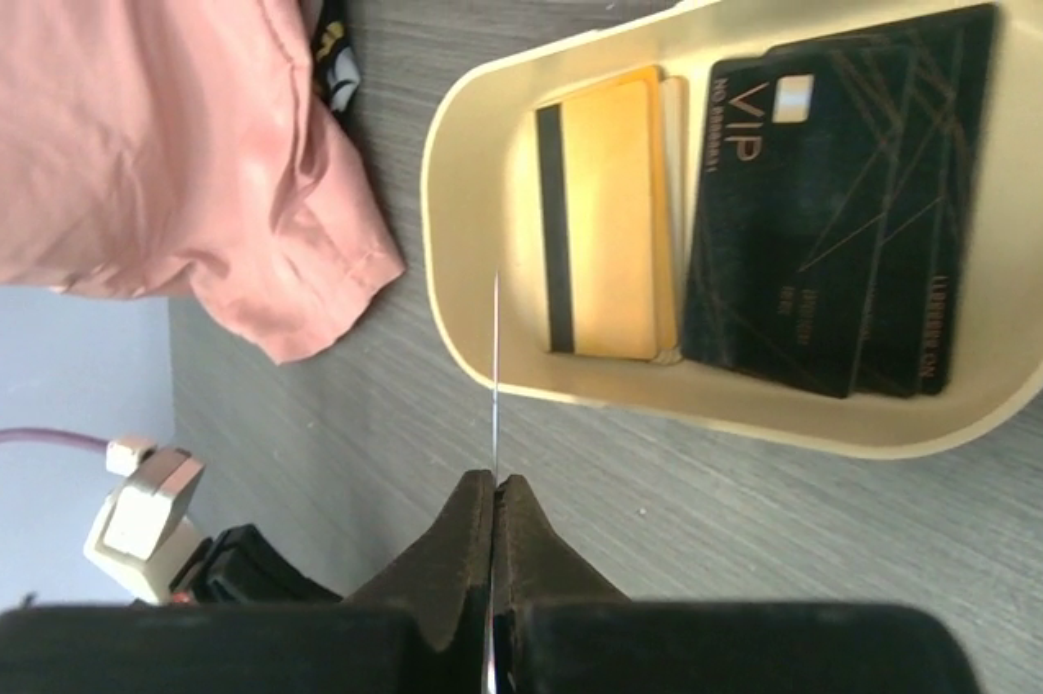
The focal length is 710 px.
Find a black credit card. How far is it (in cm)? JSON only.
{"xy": [801, 139], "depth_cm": 17.9}
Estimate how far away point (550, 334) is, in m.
0.262
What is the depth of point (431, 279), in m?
0.253
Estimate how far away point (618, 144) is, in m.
0.220
